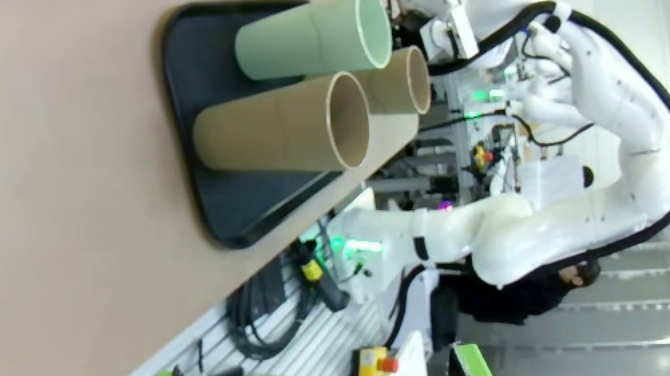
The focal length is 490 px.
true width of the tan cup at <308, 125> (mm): 70
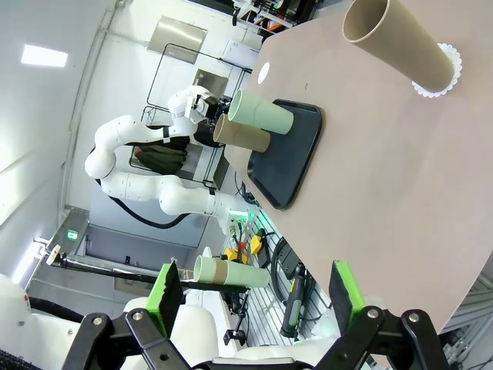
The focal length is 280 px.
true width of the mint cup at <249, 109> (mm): 74
